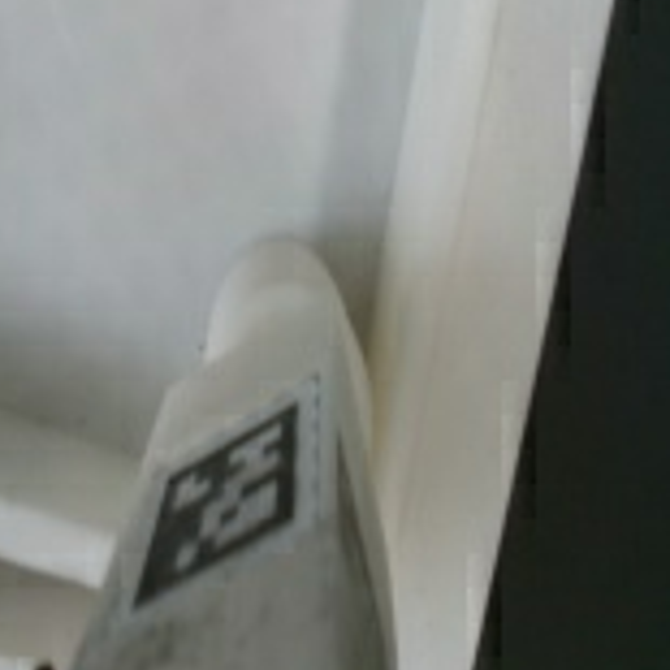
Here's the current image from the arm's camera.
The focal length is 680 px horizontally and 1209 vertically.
distance from camera to point (473, 408): 13.6 centimeters
point (274, 564) camera depth: 7.1 centimeters
range point (261, 79) to point (75, 356): 5.2 centimeters
farther item, point (304, 360) vs point (149, 399): Point (149, 399)
point (75, 356) distance from lens: 14.6 centimeters
